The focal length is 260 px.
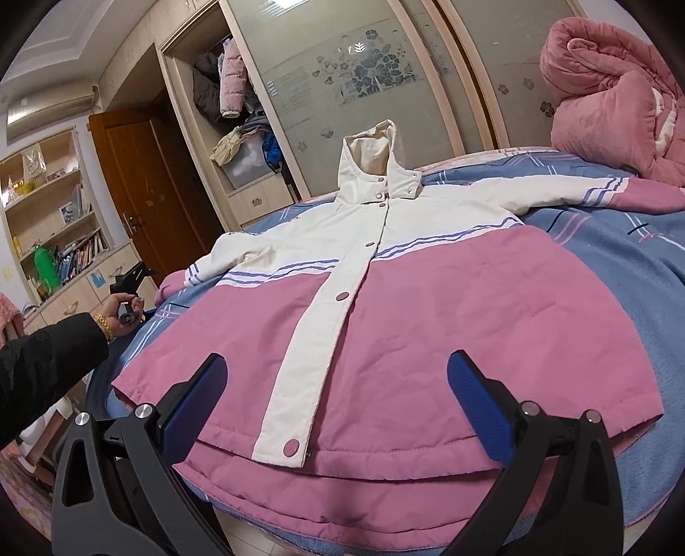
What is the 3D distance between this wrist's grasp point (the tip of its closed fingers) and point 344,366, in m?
0.077

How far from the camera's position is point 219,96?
1200 millimetres

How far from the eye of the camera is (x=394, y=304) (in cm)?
23.7

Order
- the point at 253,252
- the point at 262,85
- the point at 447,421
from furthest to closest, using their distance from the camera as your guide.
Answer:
the point at 262,85, the point at 253,252, the point at 447,421

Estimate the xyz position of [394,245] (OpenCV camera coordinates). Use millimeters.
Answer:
(82, -49, 378)

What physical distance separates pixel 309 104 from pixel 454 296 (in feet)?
3.978

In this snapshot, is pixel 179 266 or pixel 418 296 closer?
pixel 418 296

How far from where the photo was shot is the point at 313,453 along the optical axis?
156 millimetres

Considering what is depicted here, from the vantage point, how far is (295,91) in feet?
3.359

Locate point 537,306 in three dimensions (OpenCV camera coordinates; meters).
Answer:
(0.147, 0.021, 0.155)

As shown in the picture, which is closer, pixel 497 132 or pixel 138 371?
pixel 138 371

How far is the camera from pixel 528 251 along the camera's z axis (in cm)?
21.6

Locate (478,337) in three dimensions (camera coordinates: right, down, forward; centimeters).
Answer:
(9.6, 4.0, 16.1)

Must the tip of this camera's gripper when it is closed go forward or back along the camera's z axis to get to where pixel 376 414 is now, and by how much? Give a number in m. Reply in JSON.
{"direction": "forward", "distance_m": 0.027}

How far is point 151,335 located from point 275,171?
114.3cm

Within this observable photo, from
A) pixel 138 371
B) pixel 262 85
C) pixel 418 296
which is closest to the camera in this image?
pixel 418 296

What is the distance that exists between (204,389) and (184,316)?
14.15 inches

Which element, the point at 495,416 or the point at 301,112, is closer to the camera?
the point at 495,416

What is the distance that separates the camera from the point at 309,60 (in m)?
0.919

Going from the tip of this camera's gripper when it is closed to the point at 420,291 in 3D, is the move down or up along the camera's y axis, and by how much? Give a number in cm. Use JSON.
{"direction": "up", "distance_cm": 2.5}

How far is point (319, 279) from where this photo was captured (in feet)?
1.174

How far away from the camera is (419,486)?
0.372 feet

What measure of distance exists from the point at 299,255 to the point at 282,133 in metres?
0.983

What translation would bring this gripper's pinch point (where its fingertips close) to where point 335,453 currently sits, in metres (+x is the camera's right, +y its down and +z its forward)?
(-0.003, 0.081, 0.021)

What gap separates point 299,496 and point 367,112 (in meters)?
1.268

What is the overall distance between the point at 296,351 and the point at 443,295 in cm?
14.1

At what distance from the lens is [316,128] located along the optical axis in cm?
111.2
